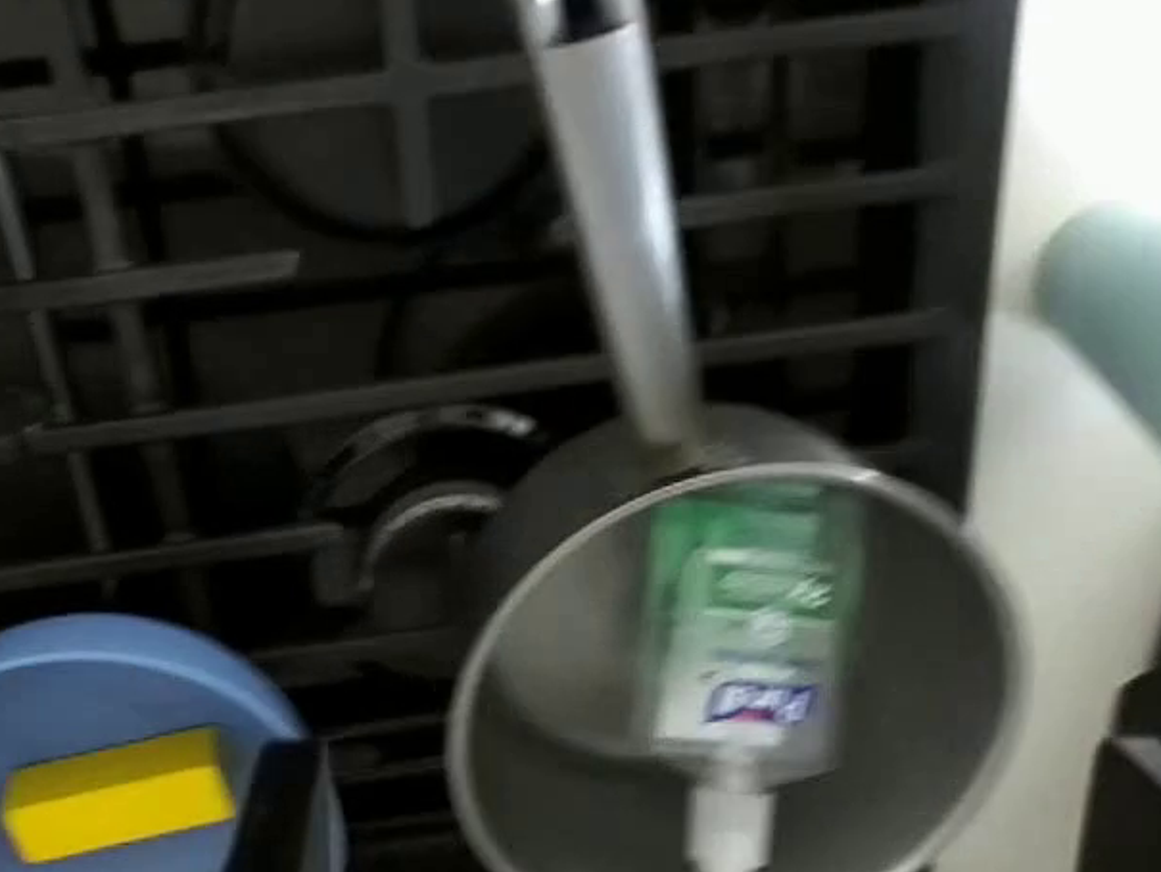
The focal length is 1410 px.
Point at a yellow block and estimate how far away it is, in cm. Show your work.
Position in the image: (119, 792)
Opposite edges: (3, 823), (224, 772)
Size in the image = √((224 − 3)² + (823 − 772)²) = 227 px
Actual size ≈ 8.5 cm
Depth = focal length × actual size / size in the image = 1410 × 8.5 / 227 = 52.8 cm
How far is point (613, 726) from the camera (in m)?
0.56
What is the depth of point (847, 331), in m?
0.49
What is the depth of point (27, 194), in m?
0.47
